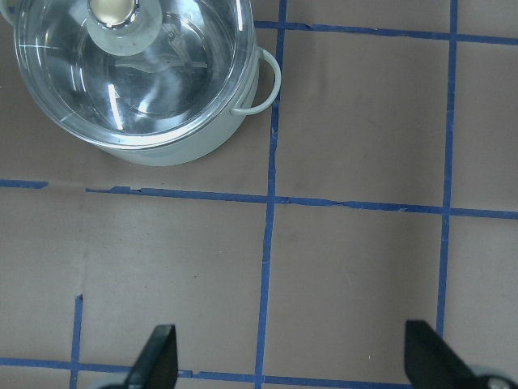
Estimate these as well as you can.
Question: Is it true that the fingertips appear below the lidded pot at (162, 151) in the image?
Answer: yes

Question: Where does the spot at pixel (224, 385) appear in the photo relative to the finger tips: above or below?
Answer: below

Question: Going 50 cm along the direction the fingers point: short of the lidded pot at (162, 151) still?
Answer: no

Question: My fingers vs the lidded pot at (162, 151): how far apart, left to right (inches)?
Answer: left 5 in

